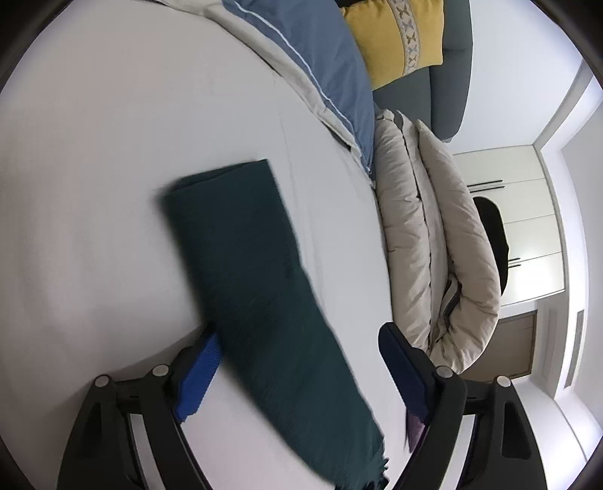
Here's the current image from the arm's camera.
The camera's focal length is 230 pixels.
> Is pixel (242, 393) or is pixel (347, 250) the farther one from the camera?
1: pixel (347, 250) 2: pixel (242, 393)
1
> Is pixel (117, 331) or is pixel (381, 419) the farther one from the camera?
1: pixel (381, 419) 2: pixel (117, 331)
1
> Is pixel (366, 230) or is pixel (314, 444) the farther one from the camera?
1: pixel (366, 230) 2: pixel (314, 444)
1
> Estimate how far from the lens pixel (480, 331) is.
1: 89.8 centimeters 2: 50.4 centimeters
2
